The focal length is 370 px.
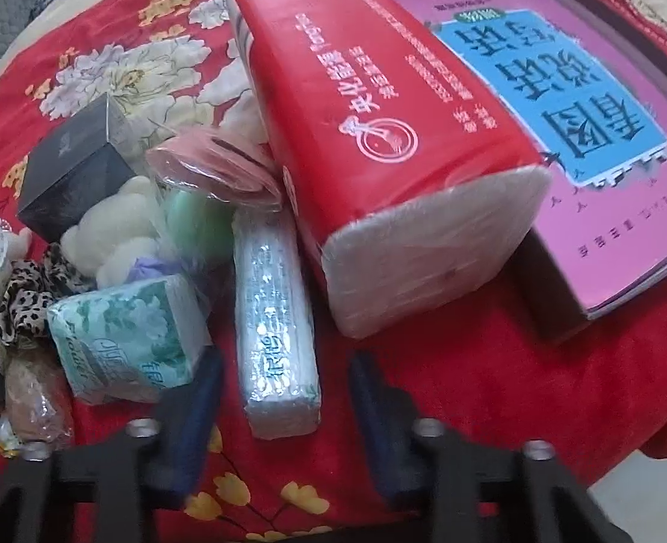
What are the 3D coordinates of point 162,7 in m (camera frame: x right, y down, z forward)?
(-0.211, -0.342, 0.353)

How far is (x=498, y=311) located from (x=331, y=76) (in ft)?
0.377

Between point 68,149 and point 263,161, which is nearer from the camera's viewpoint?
point 263,161

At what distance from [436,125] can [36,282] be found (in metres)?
0.208

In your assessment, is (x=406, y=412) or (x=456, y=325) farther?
(x=456, y=325)

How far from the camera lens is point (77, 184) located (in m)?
0.161

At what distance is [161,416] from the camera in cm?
7.9

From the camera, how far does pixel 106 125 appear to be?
0.165 m

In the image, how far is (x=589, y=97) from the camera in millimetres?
185

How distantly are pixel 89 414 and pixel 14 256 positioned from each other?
0.100 meters

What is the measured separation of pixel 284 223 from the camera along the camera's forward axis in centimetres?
12.9

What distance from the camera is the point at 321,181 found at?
92 mm

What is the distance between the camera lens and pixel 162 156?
0.353 ft

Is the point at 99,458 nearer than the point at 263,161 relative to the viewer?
Yes

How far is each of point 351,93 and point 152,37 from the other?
0.368 metres

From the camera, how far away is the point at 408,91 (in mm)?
99

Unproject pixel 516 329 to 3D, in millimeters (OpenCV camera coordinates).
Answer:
(79, 25, 145)

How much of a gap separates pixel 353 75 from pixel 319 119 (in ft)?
0.073

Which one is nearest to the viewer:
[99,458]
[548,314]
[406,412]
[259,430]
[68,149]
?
[99,458]

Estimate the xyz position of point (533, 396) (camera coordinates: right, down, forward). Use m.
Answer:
(0.084, 0.052, 0.133)

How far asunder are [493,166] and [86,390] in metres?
0.178

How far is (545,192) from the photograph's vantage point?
98 mm

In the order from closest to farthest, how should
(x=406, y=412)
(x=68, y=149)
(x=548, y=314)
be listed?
(x=406, y=412), (x=548, y=314), (x=68, y=149)
